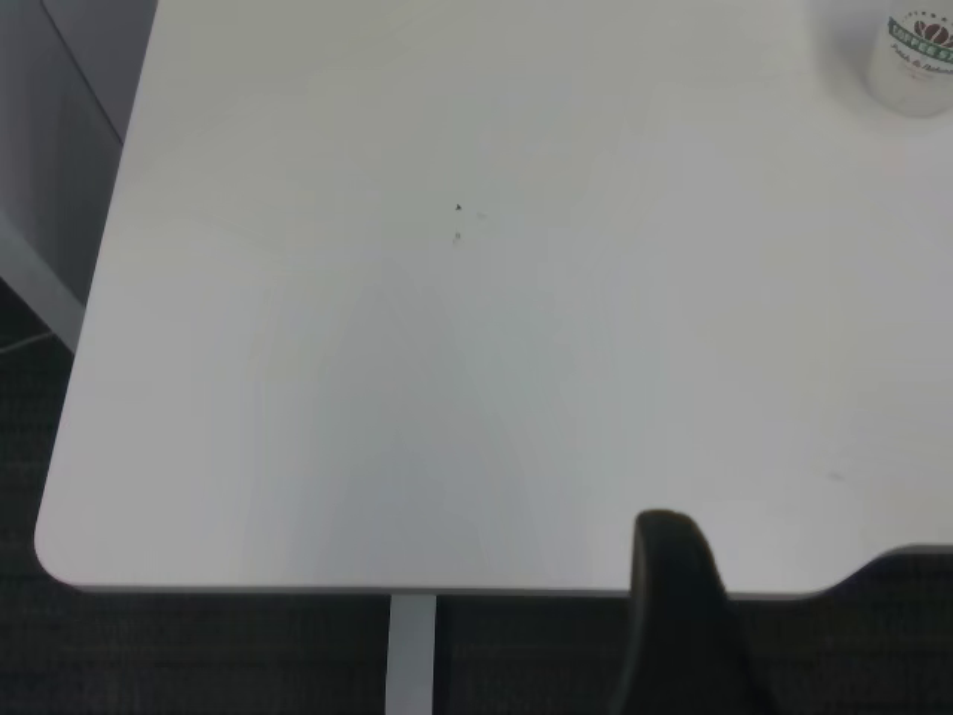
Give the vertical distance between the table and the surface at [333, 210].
0.0cm
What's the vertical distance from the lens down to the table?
47.6cm
